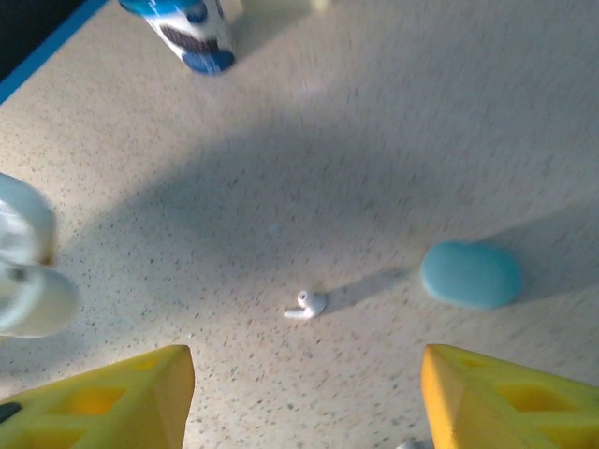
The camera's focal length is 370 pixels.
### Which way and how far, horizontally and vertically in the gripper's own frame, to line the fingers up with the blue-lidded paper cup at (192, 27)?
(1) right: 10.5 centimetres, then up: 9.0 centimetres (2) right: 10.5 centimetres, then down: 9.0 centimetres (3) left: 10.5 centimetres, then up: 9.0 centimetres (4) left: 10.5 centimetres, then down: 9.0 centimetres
(3) left: 10.5 centimetres, then up: 9.0 centimetres

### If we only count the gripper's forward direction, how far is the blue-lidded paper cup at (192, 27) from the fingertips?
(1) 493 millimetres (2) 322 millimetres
(2) 322 millimetres

